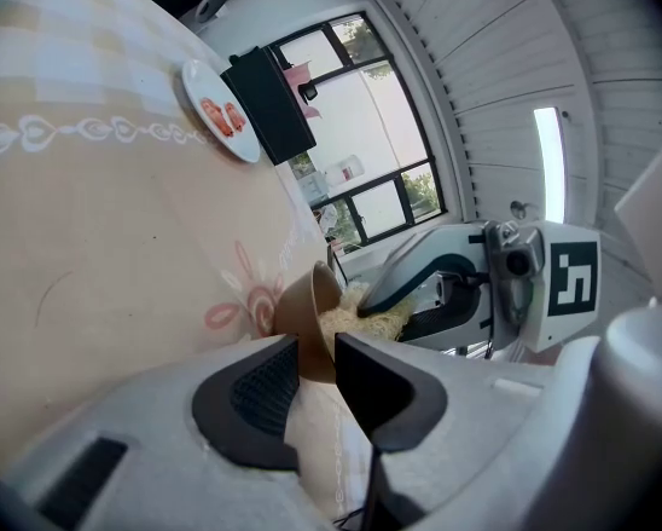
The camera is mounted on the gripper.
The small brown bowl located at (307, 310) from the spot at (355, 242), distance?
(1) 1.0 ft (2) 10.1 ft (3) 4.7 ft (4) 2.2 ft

2

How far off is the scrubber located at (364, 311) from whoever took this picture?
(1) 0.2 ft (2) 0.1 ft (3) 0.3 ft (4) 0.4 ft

4

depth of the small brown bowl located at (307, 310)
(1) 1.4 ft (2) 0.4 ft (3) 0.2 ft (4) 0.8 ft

2

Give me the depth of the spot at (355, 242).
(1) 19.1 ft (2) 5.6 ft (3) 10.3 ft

3

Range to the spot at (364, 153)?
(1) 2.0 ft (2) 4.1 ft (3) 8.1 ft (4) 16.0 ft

3

